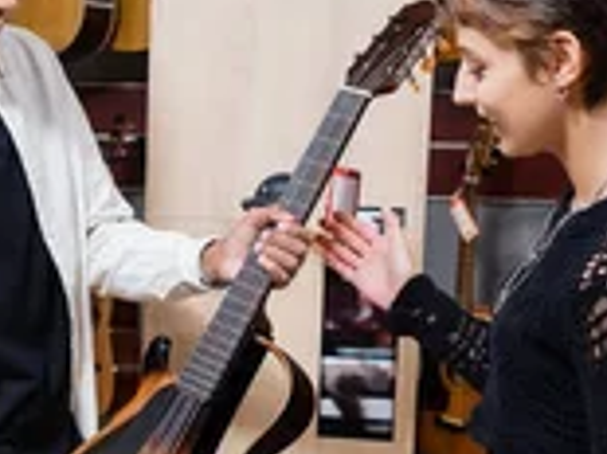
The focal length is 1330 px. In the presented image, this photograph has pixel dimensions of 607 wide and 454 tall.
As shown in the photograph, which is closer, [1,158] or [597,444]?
[597,444]

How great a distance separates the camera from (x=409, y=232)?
6.70 feet

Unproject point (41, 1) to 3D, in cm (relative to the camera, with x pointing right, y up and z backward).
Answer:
(-58, 50, -289)

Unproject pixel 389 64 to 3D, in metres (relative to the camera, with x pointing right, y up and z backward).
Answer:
(0.10, 0.19, -1.61)

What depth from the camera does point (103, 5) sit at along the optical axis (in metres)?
2.91

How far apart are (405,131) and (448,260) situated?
3.66ft

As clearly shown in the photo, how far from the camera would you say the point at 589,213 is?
3.61 ft

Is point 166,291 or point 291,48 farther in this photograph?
point 291,48

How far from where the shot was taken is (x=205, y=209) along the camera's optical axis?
2077mm

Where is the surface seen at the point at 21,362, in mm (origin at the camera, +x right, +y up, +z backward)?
(-338, -162, -1565)

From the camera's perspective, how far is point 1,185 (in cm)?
157

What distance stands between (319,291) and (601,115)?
986 mm

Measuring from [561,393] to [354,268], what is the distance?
1.70 feet

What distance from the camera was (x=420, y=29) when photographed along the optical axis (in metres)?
1.64

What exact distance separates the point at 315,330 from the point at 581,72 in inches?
40.9

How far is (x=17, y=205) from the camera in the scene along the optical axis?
5.16ft

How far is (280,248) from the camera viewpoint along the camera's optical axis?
155 centimetres

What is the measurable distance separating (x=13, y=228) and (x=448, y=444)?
1581mm

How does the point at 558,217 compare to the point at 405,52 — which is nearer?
the point at 558,217

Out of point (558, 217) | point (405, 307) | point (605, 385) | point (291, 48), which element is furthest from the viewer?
point (291, 48)

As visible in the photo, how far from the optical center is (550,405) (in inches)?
43.6

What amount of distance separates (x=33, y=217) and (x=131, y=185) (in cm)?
160

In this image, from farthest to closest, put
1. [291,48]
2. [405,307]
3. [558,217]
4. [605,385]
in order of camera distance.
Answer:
[291,48] → [405,307] → [558,217] → [605,385]
